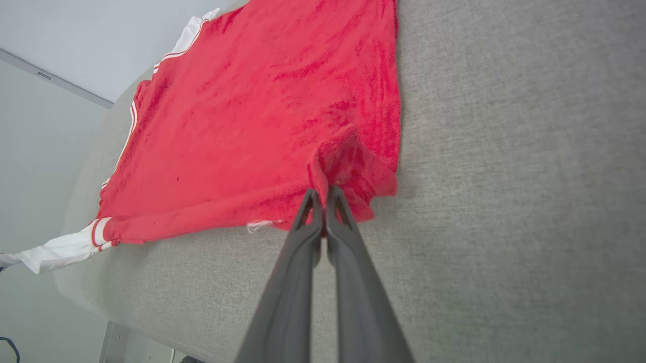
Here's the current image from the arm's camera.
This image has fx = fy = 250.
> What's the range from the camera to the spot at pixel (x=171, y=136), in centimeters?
29.8 centimeters
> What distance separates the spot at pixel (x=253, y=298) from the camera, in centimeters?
18.4 centimeters
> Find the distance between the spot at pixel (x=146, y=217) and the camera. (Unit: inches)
10.3 inches
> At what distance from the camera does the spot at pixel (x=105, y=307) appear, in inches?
12.1 inches
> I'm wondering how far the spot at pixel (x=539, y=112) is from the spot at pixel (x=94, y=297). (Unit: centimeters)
51.7 centimeters
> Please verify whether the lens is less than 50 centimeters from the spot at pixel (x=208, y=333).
Yes
